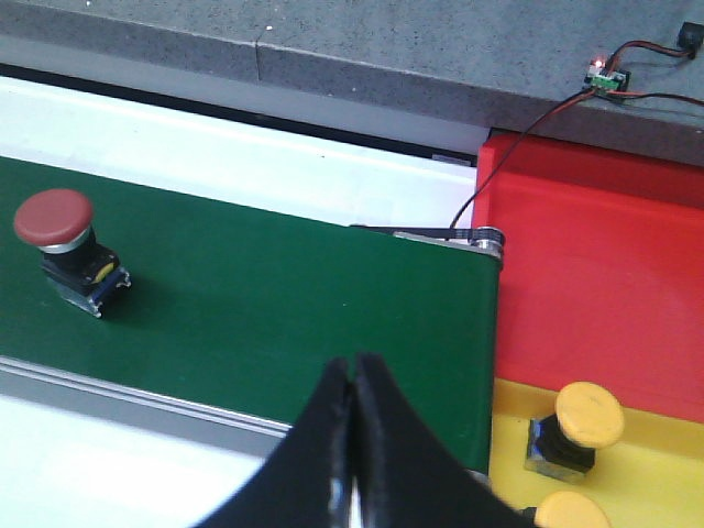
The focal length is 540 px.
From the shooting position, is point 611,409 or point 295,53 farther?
point 295,53

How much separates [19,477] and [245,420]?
159mm

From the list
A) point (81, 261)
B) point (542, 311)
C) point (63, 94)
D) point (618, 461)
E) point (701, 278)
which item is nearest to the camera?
point (81, 261)

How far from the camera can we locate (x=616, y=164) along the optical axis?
0.50m

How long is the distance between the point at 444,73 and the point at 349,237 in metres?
0.18

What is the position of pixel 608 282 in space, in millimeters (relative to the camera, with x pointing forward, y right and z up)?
(456, 218, -26)

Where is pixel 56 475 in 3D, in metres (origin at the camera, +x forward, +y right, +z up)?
(0.343, -0.183, -0.141)

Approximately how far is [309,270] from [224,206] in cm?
8.3

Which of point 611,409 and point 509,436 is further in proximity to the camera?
point 509,436

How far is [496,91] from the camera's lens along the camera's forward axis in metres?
0.46

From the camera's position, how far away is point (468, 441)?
0.30 m

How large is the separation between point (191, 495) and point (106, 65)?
0.42m

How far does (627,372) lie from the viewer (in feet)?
1.32

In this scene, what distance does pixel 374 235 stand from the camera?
38.3 centimetres

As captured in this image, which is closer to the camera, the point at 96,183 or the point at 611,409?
the point at 611,409

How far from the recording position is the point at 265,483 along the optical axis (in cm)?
6.9

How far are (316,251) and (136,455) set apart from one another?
0.18m

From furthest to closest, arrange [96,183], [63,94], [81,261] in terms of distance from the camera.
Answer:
[63,94] → [96,183] → [81,261]

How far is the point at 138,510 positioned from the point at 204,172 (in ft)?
0.95

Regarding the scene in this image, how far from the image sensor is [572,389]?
315 mm

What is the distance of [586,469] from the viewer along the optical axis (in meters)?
0.33

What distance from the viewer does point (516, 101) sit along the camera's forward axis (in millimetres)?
460

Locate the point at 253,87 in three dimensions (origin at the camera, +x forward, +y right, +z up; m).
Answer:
(0.525, -0.092, 0.158)
